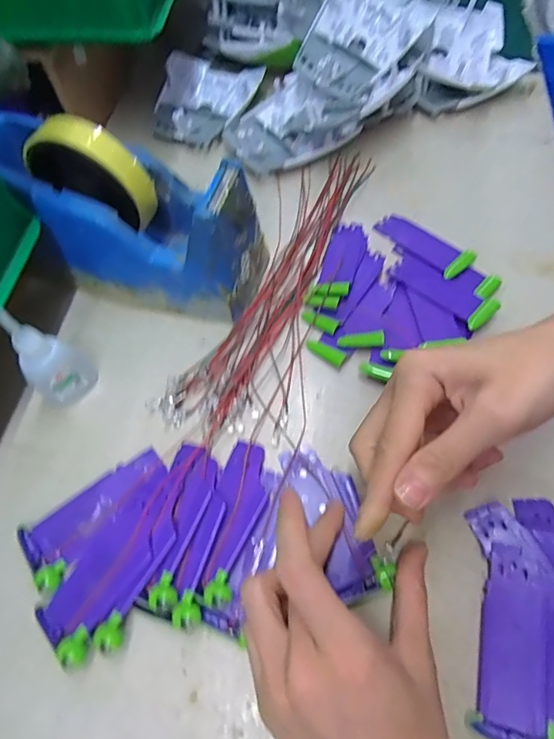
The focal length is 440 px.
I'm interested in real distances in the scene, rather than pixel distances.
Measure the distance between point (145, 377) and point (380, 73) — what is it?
32.2 cm

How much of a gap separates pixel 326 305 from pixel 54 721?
0.29m

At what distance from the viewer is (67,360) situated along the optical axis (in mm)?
281

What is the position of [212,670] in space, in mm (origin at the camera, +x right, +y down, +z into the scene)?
(-33, 156, 229)

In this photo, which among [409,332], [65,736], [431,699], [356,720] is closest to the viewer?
[356,720]

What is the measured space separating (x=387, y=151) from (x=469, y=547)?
0.34m

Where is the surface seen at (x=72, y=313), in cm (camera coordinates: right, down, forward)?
(-15.7, -4.3, 34.0)

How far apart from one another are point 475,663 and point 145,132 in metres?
0.48

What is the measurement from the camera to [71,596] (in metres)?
0.24

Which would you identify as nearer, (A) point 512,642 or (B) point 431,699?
(B) point 431,699

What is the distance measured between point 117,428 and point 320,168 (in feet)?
0.93

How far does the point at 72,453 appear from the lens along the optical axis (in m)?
0.28

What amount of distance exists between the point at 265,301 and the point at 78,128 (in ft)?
0.52

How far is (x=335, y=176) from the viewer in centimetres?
38.9

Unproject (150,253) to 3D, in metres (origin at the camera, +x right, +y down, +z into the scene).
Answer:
(-0.084, -0.077, 0.293)

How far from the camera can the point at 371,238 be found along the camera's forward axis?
35.1 centimetres

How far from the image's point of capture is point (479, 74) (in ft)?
1.38

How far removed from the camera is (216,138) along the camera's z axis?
416 mm

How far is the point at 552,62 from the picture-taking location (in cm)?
56.4

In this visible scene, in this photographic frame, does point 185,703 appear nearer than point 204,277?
Yes

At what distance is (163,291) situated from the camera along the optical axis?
318mm

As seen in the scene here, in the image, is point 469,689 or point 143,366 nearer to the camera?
point 469,689

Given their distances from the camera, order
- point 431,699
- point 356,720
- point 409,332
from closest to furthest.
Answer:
point 356,720 → point 431,699 → point 409,332
